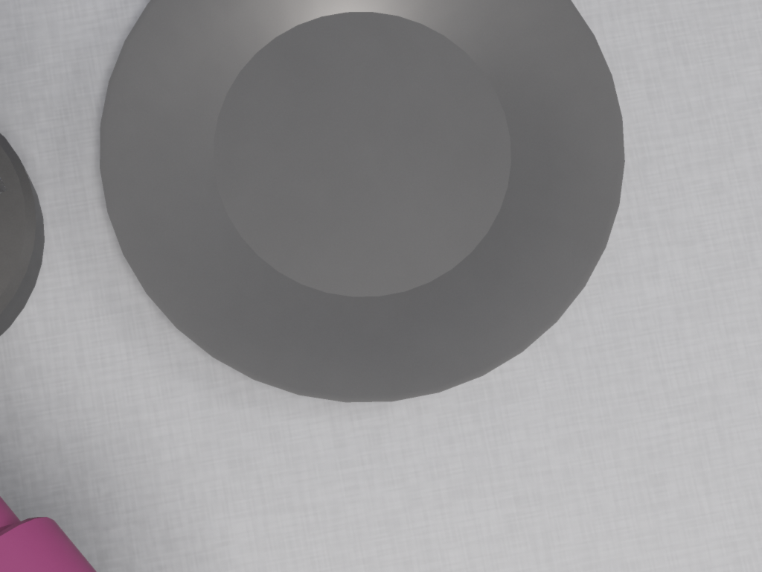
estimated 3D distance, point (7, 240) to point (393, 17) - 215 millimetres.
viewer distance to point (644, 503) - 845 millimetres.
the plate @ (362, 182) distance from point (38, 143) - 155 millimetres.
depth of the plate @ (362, 182) - 872 millimetres.
camera depth of point (124, 56) - 868 millimetres.
measured depth of point (576, 146) - 870 millimetres.
